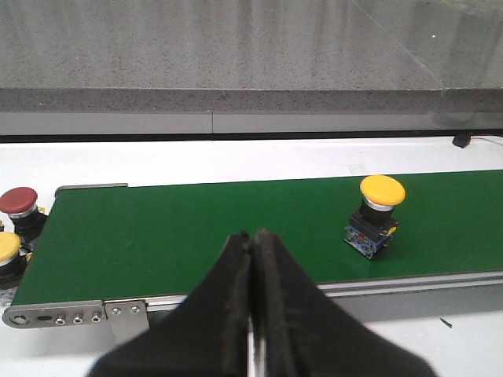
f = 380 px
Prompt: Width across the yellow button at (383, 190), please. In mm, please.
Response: 37

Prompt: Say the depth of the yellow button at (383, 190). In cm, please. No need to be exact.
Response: 35

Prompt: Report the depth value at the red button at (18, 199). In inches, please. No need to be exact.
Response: 16

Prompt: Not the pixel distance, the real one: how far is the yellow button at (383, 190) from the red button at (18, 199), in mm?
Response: 368

